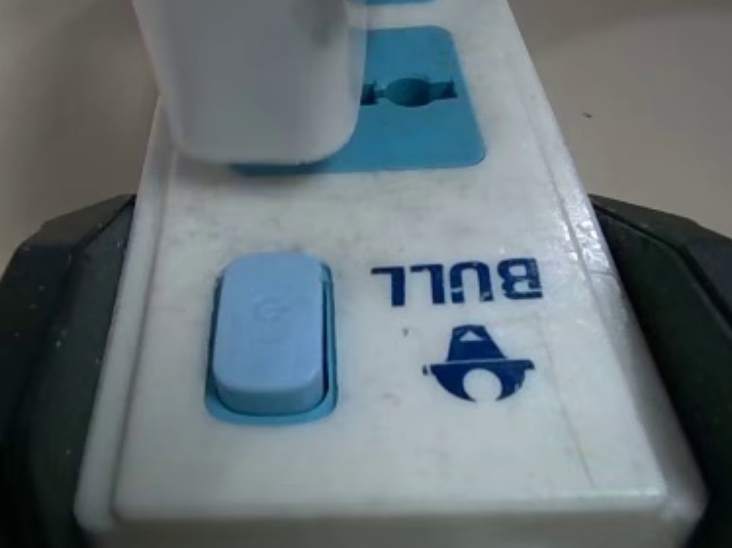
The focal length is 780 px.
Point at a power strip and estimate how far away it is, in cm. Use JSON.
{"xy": [496, 470], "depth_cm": 6.8}
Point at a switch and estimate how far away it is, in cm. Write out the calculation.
Pixel: (269, 349)
Edges: (268, 416), (272, 253)
Size in pixels = sqrt((272 - 268)^2 + (416 - 253)^2) = 163 px
Physical size: about 1.7 cm
Distance from the camera = focal length * physical size / size in pixels = 780 * 1.7 / 163 = 8.1 cm
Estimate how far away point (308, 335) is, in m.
0.075
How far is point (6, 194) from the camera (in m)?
0.148
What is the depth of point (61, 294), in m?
0.074
